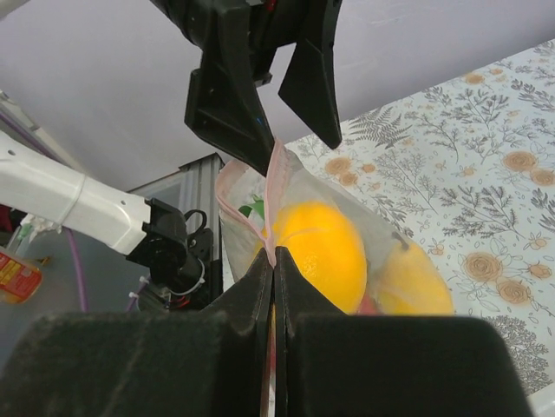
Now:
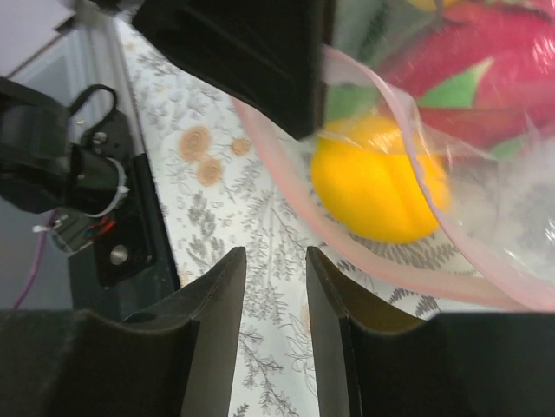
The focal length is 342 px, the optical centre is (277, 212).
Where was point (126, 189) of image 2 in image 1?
[203, 281]
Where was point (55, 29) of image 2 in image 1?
[179, 167]
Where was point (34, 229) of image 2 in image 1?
[129, 294]
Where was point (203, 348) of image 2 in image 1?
on the gripper
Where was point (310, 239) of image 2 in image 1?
hidden
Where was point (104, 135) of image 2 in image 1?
[195, 242]
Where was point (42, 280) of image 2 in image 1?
hidden
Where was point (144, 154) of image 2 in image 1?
[219, 260]
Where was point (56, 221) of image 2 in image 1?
[145, 292]
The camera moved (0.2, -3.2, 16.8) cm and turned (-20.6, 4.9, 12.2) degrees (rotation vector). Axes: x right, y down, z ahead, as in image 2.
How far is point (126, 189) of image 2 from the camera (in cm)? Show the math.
Same point in image 1: (203, 281)
Lens distortion: small
With the camera's turn undone = (203, 281) rotated by (20.6, -4.9, -12.2) degrees = (176, 175)
Shift in x = 176 − 126 = 50 px
Pixels from centre = 176 − 277 = -101 px
Depth = (focal length × move right − pixels from centre × move ahead) ÷ shift = (342 × 0.2 − (-101) × 16.8) ÷ 50 = (68.4 − (-1696.8)) ÷ 50 = 1765.2 ÷ 50 = 35.3 cm
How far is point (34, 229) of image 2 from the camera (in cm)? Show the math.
Same point in image 1: (129, 294)
Lens distortion: small
With the camera's turn undone = (129, 294) rotated by (20.6, -4.9, -12.2) degrees = (107, 204)
Shift in x = 107 − 34 = 73 px
Pixels from centre = 107 − 277 = -170 px
Depth = (focal length × move right − pixels from centre × move ahead) ÷ shift = (342 × 0.2 − (-170) × 16.8) ÷ 73 = (68.4 − (-2856)) ÷ 73 = 2924.4 ÷ 73 = 40.1 cm
